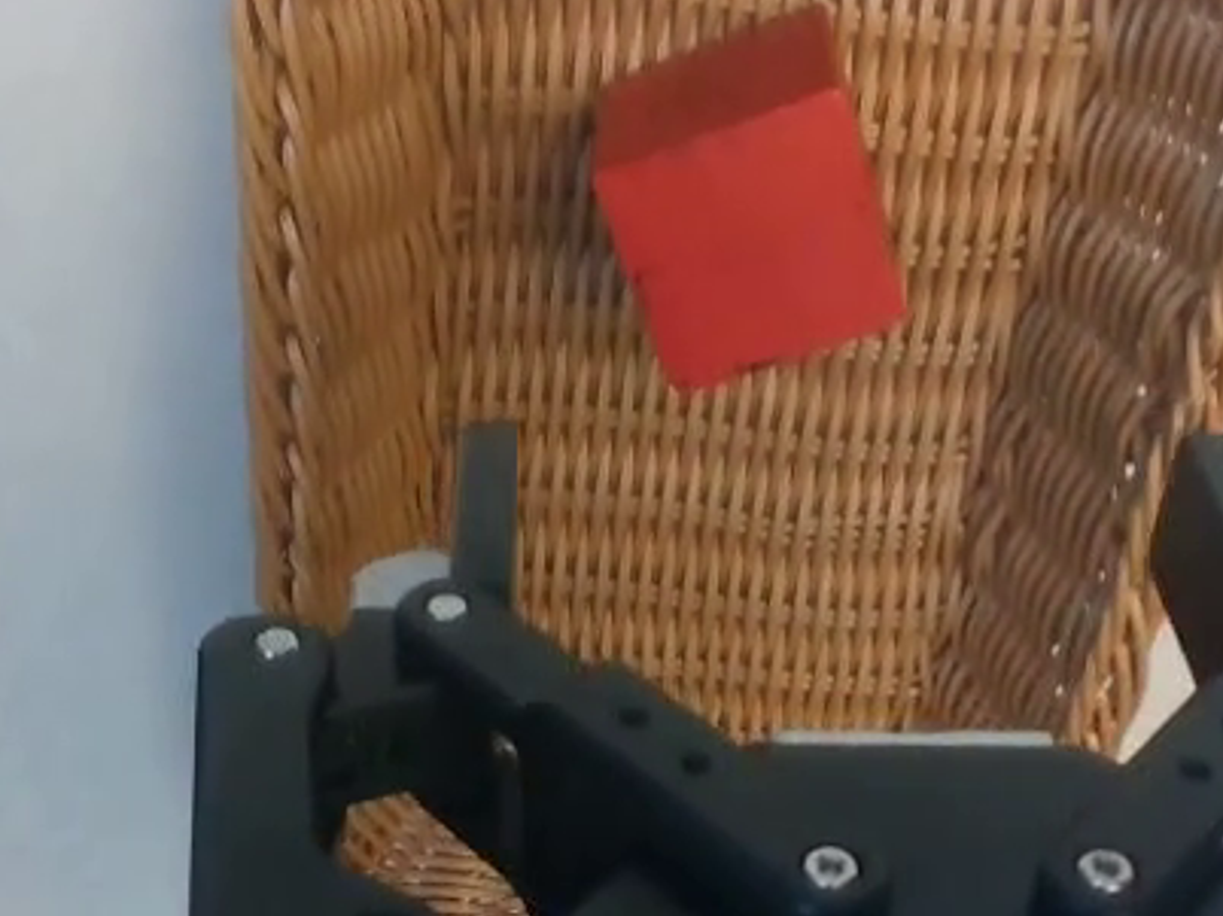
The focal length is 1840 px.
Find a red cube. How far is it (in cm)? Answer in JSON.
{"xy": [749, 193], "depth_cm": 34.7}
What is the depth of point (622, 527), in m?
0.455
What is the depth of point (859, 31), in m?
0.380
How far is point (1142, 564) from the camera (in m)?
0.396
